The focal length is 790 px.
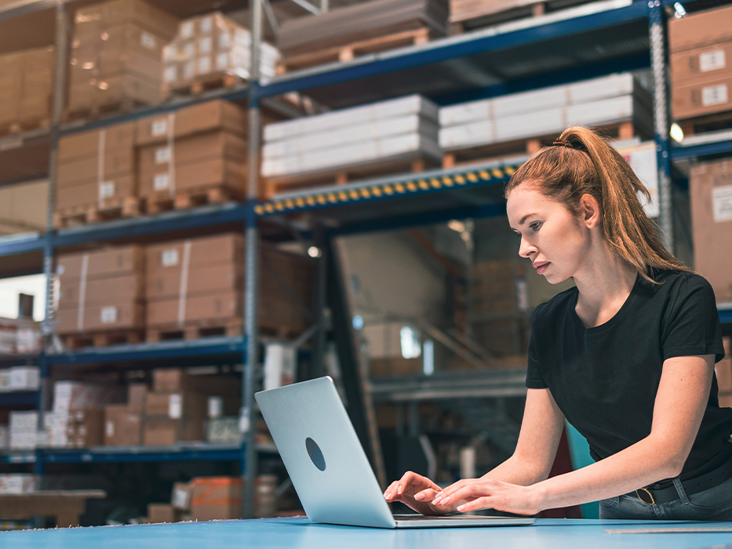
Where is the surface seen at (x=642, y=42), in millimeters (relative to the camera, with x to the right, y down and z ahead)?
(1925, -1616, 5487)

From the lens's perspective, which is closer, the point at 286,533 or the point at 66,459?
the point at 286,533

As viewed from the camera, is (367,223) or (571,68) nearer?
(571,68)

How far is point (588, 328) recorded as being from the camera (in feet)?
6.74

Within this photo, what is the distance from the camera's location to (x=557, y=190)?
6.70 feet

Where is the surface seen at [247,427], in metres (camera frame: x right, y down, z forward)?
(-0.90, 1.16, 5.98)

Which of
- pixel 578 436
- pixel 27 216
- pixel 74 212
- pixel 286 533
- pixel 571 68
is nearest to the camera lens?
pixel 286 533

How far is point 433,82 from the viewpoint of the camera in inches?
251

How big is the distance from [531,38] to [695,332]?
12.4 ft

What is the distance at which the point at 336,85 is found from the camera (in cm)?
656

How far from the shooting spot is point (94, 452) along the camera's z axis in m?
6.72

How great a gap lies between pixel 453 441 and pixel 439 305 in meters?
3.71

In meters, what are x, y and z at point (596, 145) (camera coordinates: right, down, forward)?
(0.61, -0.34, 2.08)

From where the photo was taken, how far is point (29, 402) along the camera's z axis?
7496 millimetres

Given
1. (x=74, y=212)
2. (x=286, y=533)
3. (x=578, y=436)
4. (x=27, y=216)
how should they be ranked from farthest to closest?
(x=27, y=216) → (x=74, y=212) → (x=578, y=436) → (x=286, y=533)

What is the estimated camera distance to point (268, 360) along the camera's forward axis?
6.16m

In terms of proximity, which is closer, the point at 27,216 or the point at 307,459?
the point at 307,459

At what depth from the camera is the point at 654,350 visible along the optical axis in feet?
6.21

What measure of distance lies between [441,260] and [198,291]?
9755 mm

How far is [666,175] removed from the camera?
457 cm

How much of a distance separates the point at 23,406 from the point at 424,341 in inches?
285

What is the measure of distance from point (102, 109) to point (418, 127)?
3.23 meters

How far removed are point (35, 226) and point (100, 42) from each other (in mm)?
5762
